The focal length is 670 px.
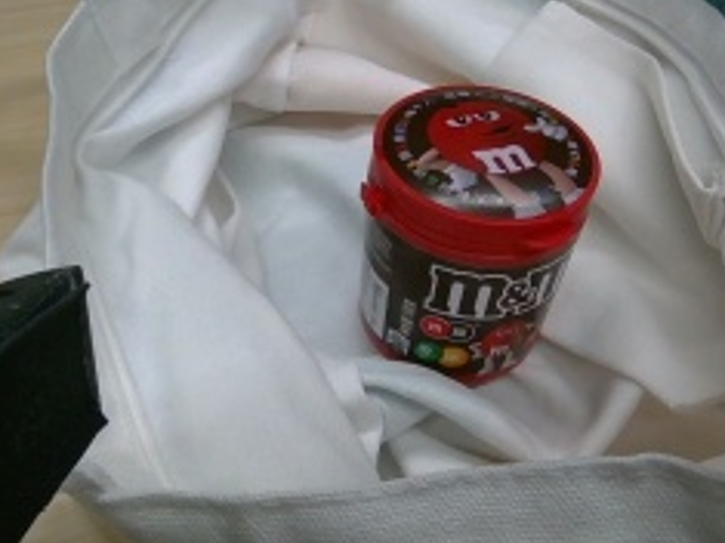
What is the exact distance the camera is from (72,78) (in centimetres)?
21.2

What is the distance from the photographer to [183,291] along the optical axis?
185 millimetres

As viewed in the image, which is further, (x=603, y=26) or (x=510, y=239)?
(x=603, y=26)

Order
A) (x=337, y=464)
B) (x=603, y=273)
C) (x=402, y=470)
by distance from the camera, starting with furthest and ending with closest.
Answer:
(x=603, y=273)
(x=402, y=470)
(x=337, y=464)

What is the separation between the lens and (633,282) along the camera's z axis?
0.249 meters

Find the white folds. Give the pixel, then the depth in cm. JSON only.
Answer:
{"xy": [276, 229], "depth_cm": 28.0}

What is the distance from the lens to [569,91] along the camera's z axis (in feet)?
0.887

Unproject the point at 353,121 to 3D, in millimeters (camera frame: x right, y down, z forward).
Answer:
(-4, -69, 312)

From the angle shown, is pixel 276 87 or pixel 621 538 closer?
pixel 621 538

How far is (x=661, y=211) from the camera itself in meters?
0.242

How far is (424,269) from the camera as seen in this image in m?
0.186

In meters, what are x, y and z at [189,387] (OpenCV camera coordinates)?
(-0.042, 0.028, 0.163)

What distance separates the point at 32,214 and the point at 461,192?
187 mm

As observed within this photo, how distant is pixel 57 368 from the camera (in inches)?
3.31

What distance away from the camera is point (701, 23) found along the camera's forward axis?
0.244 metres

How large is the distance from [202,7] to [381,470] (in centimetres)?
19.3

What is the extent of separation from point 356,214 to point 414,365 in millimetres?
92

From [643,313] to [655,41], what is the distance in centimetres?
11.5
